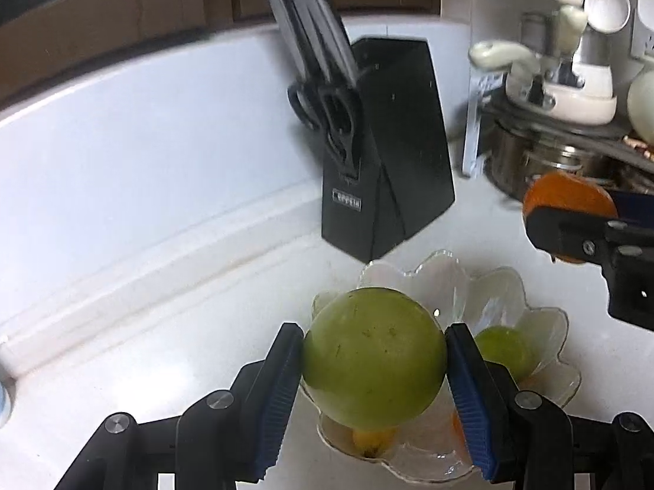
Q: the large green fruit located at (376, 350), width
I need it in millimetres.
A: Somewhere near 42 millimetres.
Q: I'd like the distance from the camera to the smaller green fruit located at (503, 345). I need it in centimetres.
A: 23.9 centimetres or so.
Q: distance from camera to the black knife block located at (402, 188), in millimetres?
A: Roughly 381 millimetres from the viewpoint.
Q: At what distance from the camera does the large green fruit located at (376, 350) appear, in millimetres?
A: Roughly 96 millimetres.
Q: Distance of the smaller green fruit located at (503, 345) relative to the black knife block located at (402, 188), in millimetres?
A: About 201 millimetres, straight-line.
